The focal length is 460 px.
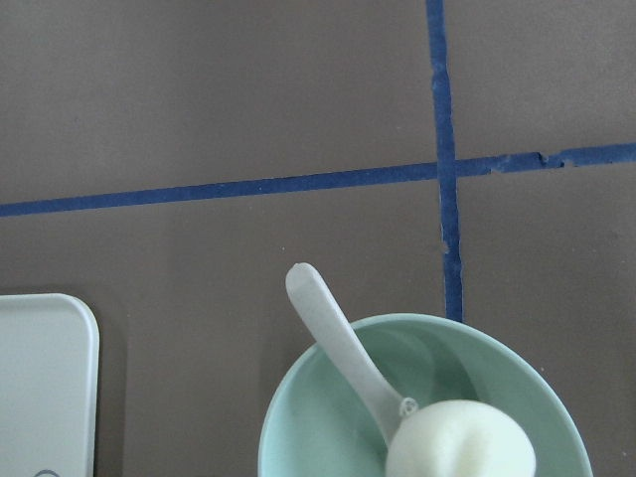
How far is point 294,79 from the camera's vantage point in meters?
0.29

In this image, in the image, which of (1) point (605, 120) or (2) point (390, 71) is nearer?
(1) point (605, 120)

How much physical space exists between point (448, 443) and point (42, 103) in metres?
0.37

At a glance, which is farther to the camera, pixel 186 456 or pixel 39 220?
pixel 39 220

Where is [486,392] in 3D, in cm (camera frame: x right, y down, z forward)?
(7.9, 7.3, 21.7)

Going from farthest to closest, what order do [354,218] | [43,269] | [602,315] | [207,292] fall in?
1. [43,269]
2. [207,292]
3. [354,218]
4. [602,315]

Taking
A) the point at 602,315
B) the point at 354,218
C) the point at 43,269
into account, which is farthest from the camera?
the point at 43,269

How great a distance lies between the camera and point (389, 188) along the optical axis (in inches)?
10.51

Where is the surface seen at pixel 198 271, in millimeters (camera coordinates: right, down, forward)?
(-78, 22, 296)

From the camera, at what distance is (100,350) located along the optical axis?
12.18 inches

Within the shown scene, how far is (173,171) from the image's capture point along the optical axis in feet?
1.03

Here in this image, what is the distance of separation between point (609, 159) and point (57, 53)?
1.286 ft

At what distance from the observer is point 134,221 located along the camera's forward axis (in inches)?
12.46

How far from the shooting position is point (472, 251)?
24.9cm

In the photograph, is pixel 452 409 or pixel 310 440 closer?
pixel 452 409

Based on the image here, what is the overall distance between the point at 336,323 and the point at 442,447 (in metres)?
0.06

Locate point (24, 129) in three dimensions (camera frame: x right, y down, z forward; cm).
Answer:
(-23.2, -8.4, 36.0)

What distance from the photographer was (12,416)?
12.61 inches

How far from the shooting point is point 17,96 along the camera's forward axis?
0.37m

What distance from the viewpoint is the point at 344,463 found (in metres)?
0.24

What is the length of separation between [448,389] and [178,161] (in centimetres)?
22.1

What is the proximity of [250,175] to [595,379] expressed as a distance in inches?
8.71

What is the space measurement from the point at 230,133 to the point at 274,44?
0.216 ft
